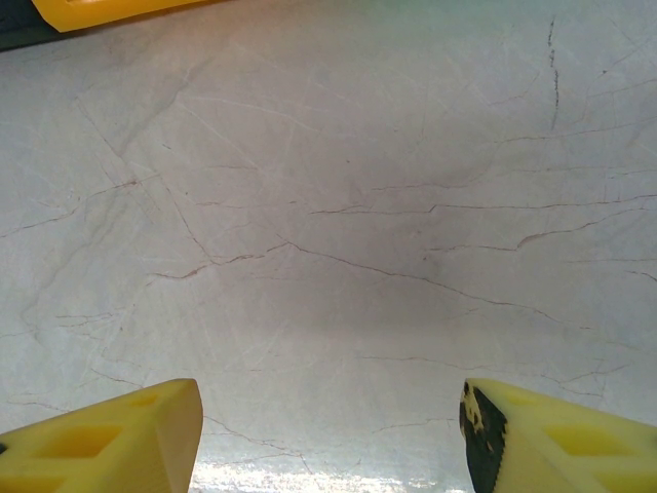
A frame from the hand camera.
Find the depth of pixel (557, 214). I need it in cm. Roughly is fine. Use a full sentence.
Measured from the camera, pixel (557, 214) is 15 cm away.

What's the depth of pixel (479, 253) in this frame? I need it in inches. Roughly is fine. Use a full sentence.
From where the picture was taken, pixel (479, 253) is about 6 in away.

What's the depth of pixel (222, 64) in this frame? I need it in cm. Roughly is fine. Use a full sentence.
From the lens, pixel (222, 64) is about 19 cm away.

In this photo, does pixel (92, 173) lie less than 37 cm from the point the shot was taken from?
Yes.

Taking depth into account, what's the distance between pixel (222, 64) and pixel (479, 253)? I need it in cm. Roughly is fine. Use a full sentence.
Pixel (479, 253) lies at a distance from pixel (222, 64) of about 14 cm.

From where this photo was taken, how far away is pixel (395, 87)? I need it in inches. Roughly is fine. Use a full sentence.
The z-distance from the camera to pixel (395, 87) is 7 in.

